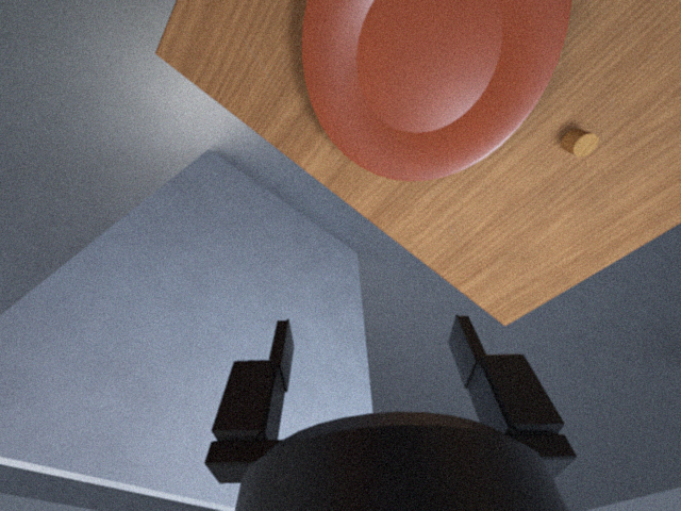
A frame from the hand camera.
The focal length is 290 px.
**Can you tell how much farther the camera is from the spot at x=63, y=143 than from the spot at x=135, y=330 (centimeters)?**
About 47.0 cm.

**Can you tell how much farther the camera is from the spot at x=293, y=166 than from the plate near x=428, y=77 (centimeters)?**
About 67.0 cm.

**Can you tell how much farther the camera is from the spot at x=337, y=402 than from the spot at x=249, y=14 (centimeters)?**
About 34.4 cm.

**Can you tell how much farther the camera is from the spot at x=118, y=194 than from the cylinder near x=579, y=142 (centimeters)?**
About 69.9 cm.

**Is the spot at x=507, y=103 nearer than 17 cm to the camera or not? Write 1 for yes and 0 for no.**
0

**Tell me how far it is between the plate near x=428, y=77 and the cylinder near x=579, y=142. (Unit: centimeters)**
About 17.6 cm.

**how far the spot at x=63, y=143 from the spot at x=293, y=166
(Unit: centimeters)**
About 70.6 cm.

